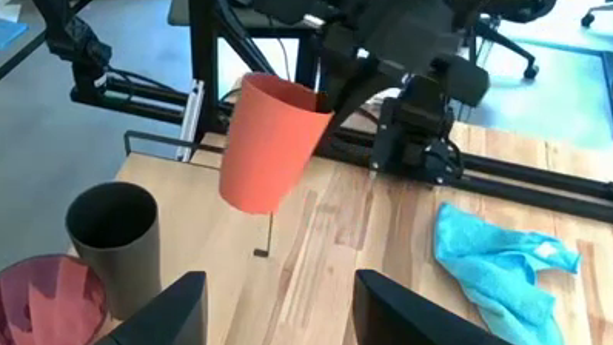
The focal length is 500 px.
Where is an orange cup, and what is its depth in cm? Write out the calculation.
Pixel: (268, 145)
Endpoints: (253, 213), (292, 81)
Span in the image = sqrt((292 - 253)**2 + (213 - 81)**2) = 138 px
True span ~ 11.4 cm
Depth = focal length * true span / span in the image = 500 * 11.4 / 138 = 41.3 cm
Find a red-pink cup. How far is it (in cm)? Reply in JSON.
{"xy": [37, 314], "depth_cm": 34.7}
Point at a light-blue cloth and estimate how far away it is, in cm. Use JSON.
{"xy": [499, 274], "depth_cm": 66.3}
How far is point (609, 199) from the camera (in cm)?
82.3
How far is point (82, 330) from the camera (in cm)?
36.0
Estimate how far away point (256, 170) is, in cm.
40.2
